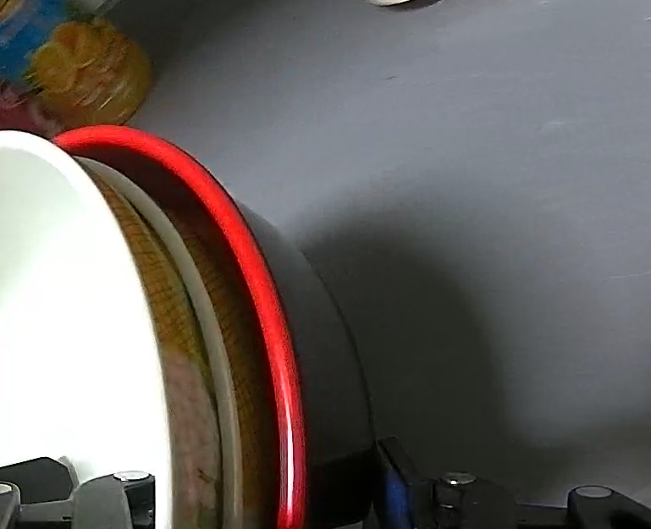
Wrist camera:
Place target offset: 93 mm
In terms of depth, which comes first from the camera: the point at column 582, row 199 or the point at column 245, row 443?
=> The point at column 245, row 443.
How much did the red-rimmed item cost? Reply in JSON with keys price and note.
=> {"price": null, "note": "can't tell the price from a photo"}
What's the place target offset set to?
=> 93 mm
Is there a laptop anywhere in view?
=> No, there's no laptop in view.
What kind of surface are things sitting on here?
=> They're on a smooth, plain grey surface.
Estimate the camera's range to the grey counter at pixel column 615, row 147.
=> Approximately 22.2 cm.
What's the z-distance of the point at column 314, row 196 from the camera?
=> Approximately 29.1 cm.
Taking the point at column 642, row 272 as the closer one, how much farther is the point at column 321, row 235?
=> Approximately 8.1 cm.
